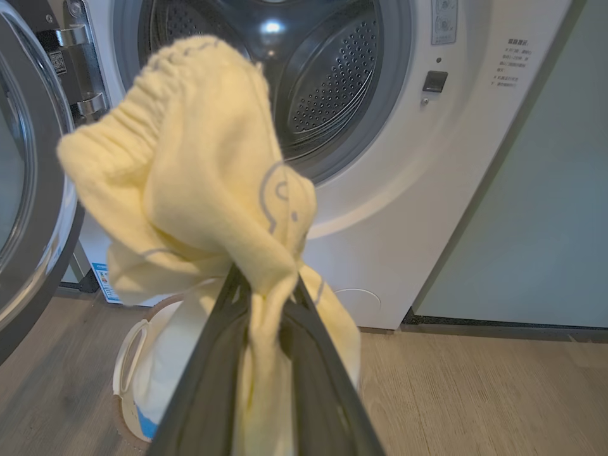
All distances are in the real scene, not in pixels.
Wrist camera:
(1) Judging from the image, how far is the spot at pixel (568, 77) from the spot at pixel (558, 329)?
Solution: 54.1 centimeters
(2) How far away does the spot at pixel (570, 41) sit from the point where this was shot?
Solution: 33.0 centimeters
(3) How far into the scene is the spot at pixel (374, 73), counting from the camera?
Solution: 36.1 centimeters
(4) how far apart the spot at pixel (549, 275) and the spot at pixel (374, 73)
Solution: 45.5 centimeters
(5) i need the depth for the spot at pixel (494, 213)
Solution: 46.8 centimeters
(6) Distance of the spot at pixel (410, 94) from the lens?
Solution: 37.7 centimeters
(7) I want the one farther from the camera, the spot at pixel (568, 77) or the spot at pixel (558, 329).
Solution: the spot at pixel (558, 329)
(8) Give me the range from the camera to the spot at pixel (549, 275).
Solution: 55.5 centimeters
